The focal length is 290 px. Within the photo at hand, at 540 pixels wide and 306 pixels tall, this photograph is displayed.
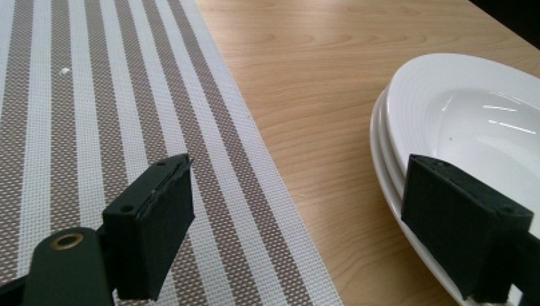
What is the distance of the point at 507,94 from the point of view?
8.30 inches

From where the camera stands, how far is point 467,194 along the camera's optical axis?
72 mm

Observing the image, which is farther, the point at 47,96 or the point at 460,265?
the point at 47,96

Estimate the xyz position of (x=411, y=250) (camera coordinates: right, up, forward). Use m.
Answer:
(0.081, -0.056, 0.164)

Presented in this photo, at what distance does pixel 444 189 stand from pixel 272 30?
24.3cm

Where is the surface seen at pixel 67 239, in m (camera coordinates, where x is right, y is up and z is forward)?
(-0.044, -0.019, 0.062)

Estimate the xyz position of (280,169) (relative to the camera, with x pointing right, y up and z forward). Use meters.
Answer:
(0.006, -0.010, 0.177)

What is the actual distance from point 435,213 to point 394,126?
0.239 ft

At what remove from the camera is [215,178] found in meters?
0.163

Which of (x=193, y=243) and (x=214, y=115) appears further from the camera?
(x=214, y=115)

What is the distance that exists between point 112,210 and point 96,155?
10.9cm

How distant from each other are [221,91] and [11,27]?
5.86 inches

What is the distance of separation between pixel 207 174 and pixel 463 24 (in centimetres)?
46.1

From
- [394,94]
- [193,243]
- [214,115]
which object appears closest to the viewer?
[193,243]

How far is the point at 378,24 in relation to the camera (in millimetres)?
350

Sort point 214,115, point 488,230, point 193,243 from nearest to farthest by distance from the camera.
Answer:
point 488,230 < point 193,243 < point 214,115

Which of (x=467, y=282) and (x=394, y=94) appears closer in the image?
(x=467, y=282)

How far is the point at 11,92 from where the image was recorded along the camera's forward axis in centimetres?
16.7

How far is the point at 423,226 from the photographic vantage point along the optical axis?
88mm

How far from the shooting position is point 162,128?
0.176m

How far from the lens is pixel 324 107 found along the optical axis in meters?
0.224

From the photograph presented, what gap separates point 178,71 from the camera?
0.210 meters

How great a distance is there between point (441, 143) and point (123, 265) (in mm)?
193
